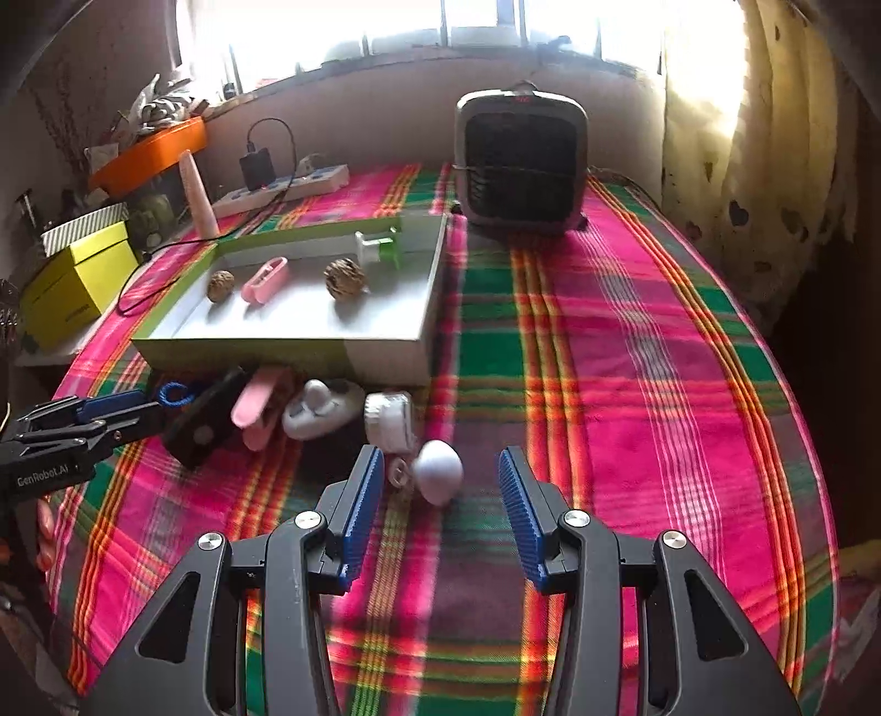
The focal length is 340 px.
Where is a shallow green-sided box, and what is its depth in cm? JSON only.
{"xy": [287, 352], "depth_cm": 17.0}
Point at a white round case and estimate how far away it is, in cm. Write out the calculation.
Position in the image: (390, 421)
Endpoints: (387, 392), (393, 455)
Apparent size = √((393 - 387)² + (455 - 392)²) = 63 px
Real size ≈ 2.8 cm
Depth = focal length × real size / apparent size = 340 × 2.8 / 63 = 15.1 cm
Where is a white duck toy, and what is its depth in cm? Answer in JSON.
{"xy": [320, 410], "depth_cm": 15.0}
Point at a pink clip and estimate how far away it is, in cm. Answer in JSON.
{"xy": [259, 405], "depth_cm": 15.2}
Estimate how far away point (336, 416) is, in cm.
15.0
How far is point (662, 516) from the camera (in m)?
0.119
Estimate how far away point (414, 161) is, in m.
0.517
